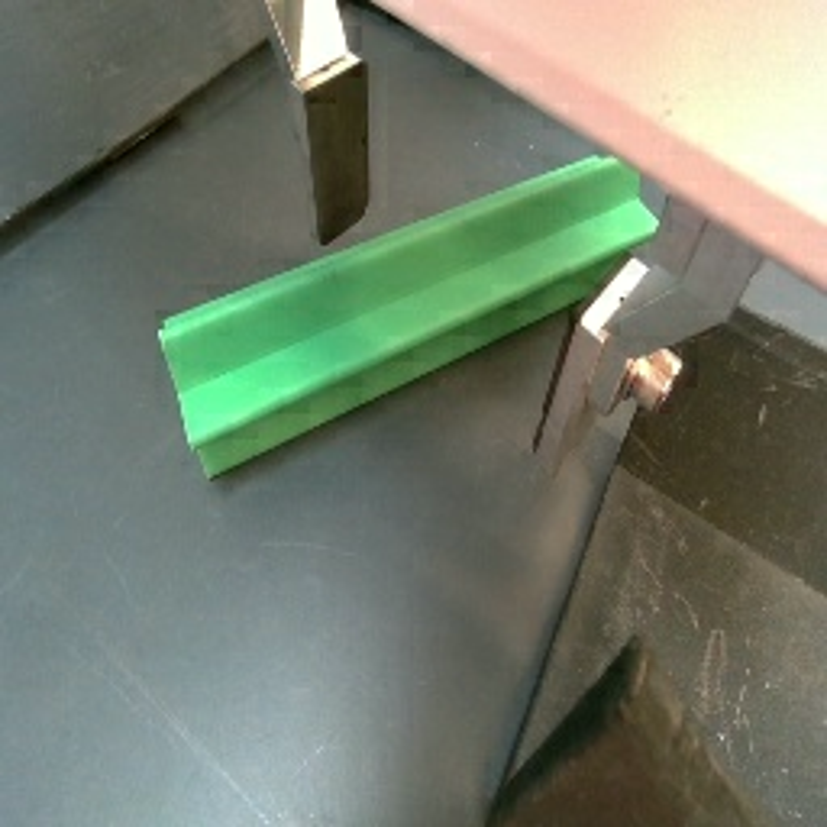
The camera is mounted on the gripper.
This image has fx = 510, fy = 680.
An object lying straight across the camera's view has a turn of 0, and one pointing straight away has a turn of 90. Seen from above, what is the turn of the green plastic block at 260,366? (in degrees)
about 27°
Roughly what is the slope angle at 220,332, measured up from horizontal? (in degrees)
about 68°
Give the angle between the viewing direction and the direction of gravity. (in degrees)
about 38°
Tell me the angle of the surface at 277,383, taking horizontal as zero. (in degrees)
about 4°
